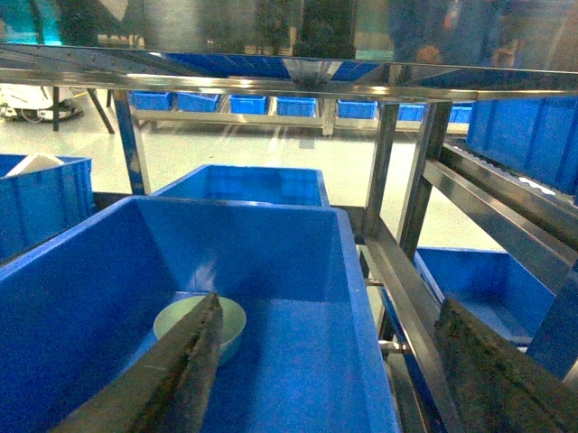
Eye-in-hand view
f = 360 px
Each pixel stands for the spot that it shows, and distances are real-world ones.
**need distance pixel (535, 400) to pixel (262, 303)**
Roughly 56.1 cm.

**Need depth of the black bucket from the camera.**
This image doesn't seem to have a black bucket in it.

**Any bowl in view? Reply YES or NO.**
YES

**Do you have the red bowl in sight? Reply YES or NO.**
NO

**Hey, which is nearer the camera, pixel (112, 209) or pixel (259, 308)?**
Pixel (112, 209) is closer to the camera.

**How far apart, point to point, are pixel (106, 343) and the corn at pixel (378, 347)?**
I can't spot any corn.

